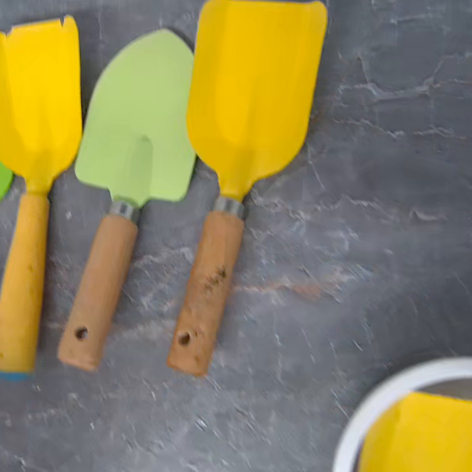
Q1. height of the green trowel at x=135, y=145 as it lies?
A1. around 3.6 centimeters

